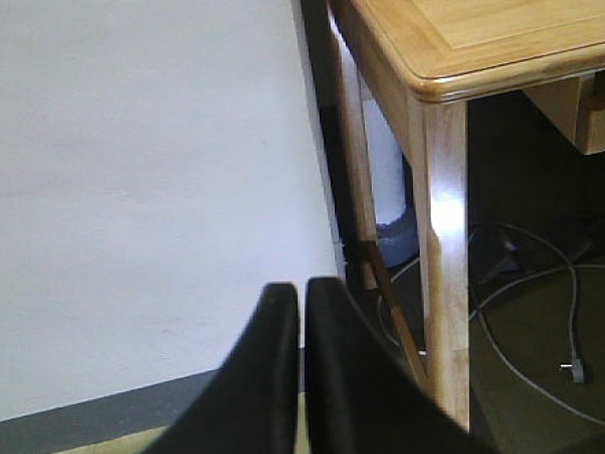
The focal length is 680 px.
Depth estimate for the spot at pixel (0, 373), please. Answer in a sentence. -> The spot at pixel (0, 373) sits about 104.5 centimetres away.
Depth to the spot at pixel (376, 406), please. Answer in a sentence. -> That's 8.1 centimetres.
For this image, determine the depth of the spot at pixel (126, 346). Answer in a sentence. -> The camera is 106.2 centimetres from the spot at pixel (126, 346).
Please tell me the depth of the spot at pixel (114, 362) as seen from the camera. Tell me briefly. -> 107.8 centimetres or so.
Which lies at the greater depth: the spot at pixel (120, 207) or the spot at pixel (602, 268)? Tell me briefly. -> The spot at pixel (602, 268).
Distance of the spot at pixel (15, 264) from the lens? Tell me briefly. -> Close to 92.6 centimetres.
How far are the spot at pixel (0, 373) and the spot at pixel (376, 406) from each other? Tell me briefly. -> Around 108.4 centimetres.
